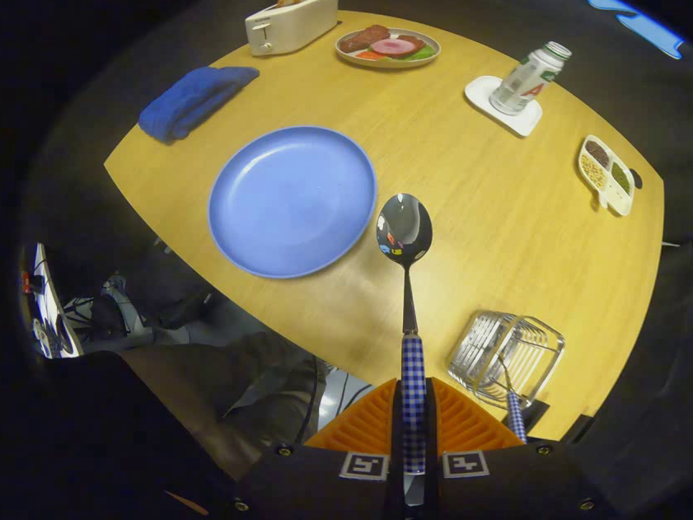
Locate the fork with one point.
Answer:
(514, 414)

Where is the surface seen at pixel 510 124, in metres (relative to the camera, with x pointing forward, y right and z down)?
(0.314, 0.234, -0.254)

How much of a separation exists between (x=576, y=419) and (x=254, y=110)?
0.793 m

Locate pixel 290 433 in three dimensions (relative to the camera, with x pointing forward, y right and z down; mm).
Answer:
(418, -138, 375)

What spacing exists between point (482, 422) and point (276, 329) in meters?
0.279

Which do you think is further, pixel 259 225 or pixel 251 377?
pixel 251 377

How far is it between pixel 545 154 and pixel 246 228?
1.465 ft

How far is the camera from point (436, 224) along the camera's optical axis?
0.309 m

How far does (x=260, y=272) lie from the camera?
0.988 feet

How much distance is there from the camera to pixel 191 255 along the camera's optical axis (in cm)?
34.0

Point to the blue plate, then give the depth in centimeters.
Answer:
[290, 200], 32.4 centimeters

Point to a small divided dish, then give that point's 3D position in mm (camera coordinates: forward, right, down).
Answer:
(606, 175), at (280, 427, -188)

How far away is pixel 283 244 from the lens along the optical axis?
31.7 cm

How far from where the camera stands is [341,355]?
304mm

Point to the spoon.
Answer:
(405, 241)

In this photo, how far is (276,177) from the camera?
32.6 cm

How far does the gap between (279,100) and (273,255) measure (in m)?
0.293

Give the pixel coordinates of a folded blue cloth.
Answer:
(194, 100)

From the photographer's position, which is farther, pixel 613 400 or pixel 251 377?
pixel 251 377

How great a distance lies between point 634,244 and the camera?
0.269m

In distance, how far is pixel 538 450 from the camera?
0.148ft

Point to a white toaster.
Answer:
(290, 20)
